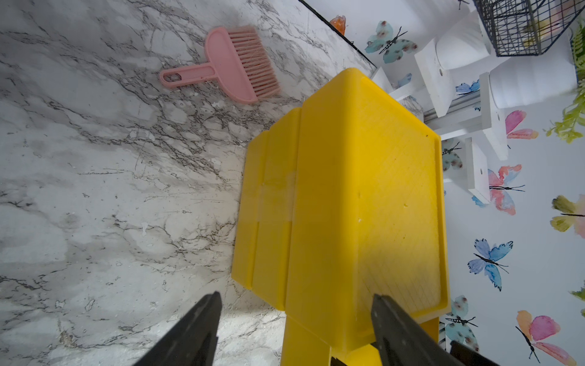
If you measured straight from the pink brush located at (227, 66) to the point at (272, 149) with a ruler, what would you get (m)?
0.182 metres
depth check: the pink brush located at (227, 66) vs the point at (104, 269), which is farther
The pink brush located at (227, 66)
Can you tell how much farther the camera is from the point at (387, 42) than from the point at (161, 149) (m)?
0.304 metres
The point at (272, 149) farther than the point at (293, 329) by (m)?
0.087 metres
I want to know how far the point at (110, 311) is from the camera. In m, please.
0.228 metres
